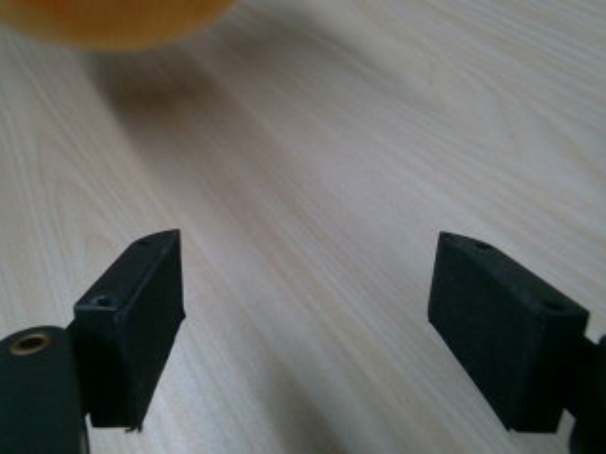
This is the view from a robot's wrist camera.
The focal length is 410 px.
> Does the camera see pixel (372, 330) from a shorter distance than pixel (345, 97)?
yes
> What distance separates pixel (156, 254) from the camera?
3.3 in
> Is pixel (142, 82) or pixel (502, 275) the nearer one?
pixel (502, 275)
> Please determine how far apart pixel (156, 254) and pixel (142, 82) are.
7.0 in
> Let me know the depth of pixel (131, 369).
2.6 in
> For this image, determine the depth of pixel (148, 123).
8.2 in
